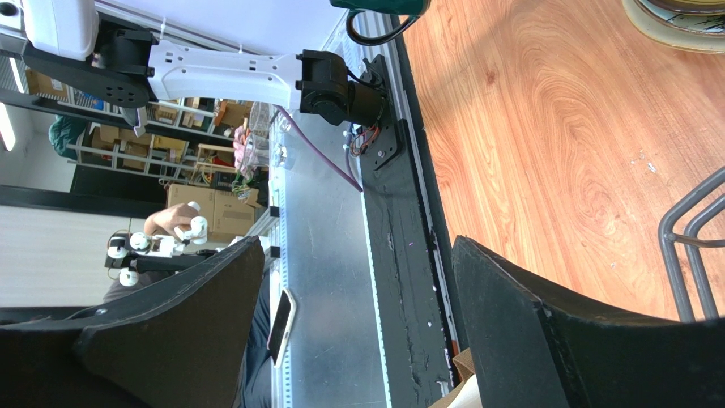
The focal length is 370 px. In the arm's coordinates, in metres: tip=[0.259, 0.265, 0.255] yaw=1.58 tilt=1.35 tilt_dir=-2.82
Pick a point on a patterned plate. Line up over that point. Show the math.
Patterned plate: pixel (703, 24)
Spot straight below the gripper: (617, 276)
Offset right in the picture ≈ 0.093 m
Offset up in the picture ≈ 0.148 m
Picture right, in the arm's axes = (cos(yaw), sin(yaw)) = (cos(1.58), sin(1.58)) = (-0.009, 1.000)
Picture up, in the arm's axes = (-sin(yaw), cos(yaw)) = (-1.000, -0.009)
Move = offset right * picture right + offset up * picture up = 0.093 * (-0.009, 1.000) + 0.148 * (-1.000, -0.009) = (-0.149, 0.092) m
Goal = tip + move = (0.259, 0.265) + (-0.149, 0.092) = (0.110, 0.357) m
Length of the move = sqrt((-0.149)^2 + 0.092^2) = 0.175 m
Lined up to begin with (within 0.02 m)? 0.175 >= 0.02, so no
